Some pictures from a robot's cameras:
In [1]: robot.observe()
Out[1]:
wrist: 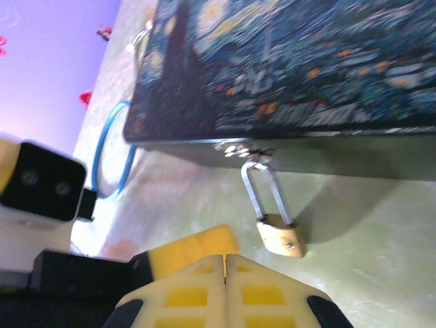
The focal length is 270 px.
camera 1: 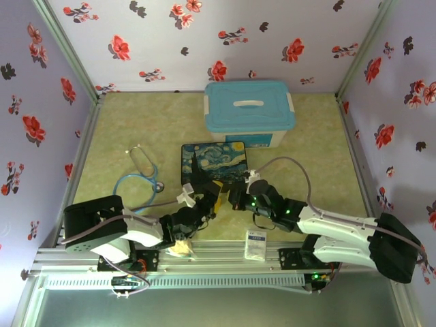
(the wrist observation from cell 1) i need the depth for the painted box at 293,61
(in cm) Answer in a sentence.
I'd estimate 12.0 cm.
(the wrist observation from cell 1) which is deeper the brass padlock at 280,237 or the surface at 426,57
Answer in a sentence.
The brass padlock at 280,237 is deeper.
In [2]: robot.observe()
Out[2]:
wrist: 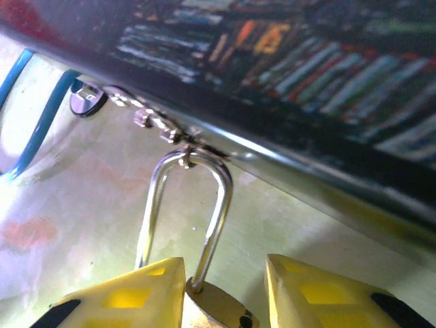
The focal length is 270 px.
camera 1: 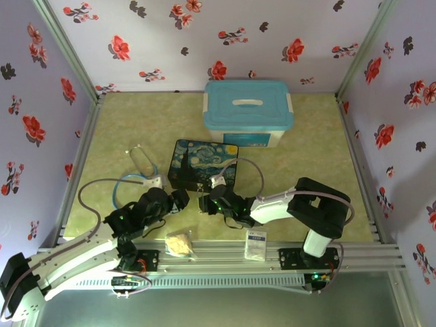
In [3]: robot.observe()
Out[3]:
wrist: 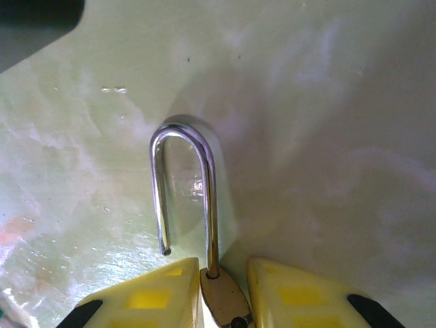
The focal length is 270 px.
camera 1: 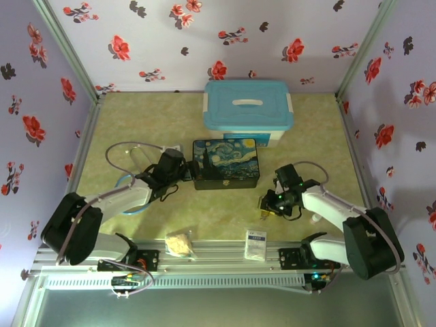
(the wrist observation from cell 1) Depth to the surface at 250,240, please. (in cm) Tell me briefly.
Approximately 21.3 cm.
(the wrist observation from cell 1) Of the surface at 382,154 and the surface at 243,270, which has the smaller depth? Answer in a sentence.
The nearer one is the surface at 243,270.
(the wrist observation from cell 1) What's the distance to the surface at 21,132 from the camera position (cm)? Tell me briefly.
Estimated at 56.9 cm.
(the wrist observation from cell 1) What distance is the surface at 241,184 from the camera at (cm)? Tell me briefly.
23.3 cm or so.
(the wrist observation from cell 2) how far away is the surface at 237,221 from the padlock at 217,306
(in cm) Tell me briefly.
Straight line: 4.0 cm.
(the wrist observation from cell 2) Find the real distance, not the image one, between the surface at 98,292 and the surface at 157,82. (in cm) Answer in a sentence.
I'd say 5.6 cm.
